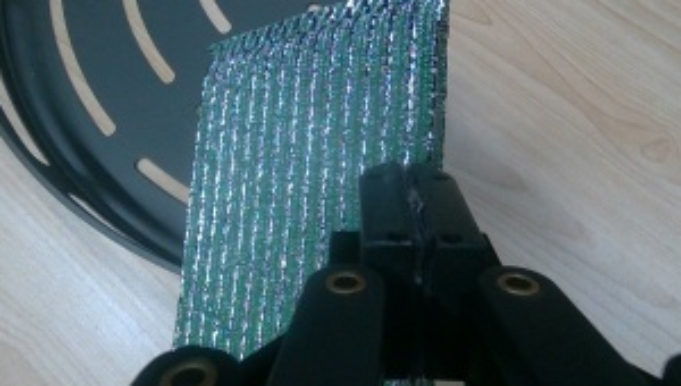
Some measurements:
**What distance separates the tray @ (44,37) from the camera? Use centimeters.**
26.8 cm.

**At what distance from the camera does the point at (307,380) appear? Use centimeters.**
The point at (307,380) sits about 5.6 cm away.

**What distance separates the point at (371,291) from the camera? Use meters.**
I'd say 0.073 m.

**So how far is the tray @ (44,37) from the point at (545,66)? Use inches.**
Roughly 10.6 in.

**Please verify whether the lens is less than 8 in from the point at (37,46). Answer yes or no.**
No

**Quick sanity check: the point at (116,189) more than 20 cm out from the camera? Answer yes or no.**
Yes

